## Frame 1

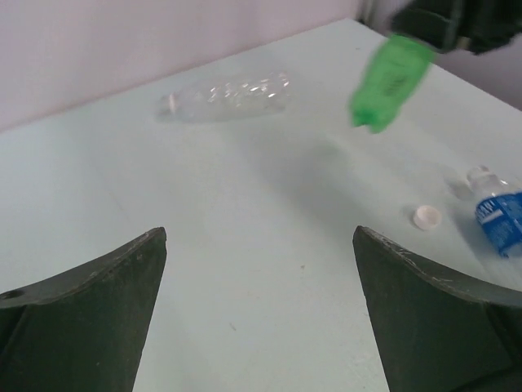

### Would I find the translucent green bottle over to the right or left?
right

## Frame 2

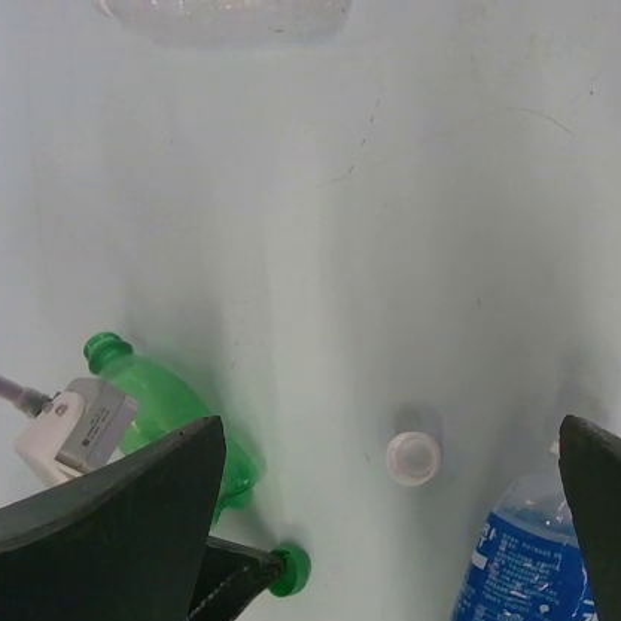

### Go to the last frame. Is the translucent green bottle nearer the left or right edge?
left

